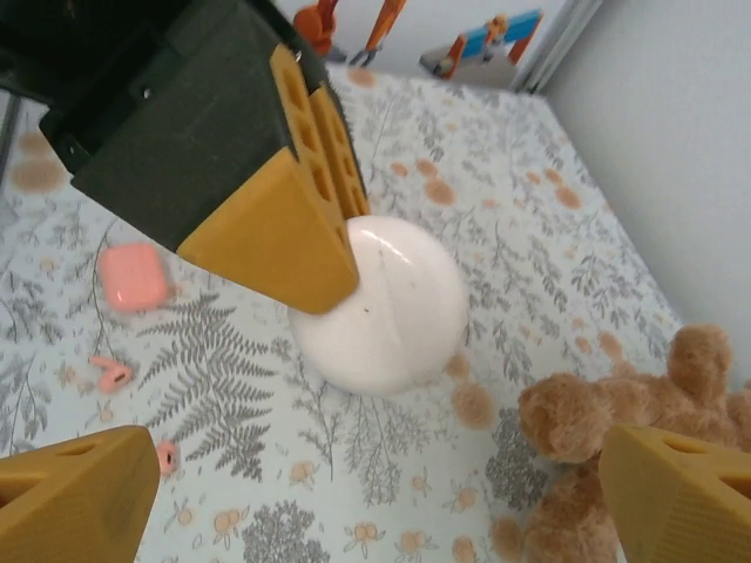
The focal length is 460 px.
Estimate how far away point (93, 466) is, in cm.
7.5
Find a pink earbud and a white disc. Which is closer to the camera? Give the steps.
Pink earbud: at (115, 375), depth ~ 32.4 cm
White disc: at (392, 334), depth ~ 11.7 cm
Comparison: 11.7 < 32.4
Answer: white disc
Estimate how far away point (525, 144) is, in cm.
67.6
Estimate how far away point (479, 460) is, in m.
0.387
